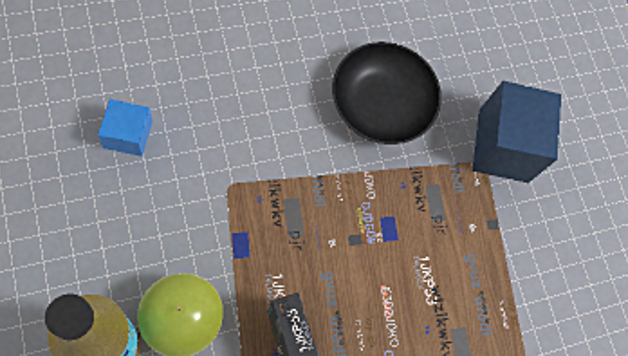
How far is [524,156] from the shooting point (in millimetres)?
819

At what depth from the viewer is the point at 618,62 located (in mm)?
958

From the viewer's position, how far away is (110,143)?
82.8 centimetres

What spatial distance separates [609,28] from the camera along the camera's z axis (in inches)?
38.29

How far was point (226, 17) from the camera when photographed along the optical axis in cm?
91.2

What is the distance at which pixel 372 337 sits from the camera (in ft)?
2.690

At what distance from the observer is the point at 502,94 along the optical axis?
82.7 centimetres

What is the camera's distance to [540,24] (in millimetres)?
961

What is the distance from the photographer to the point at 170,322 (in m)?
0.734
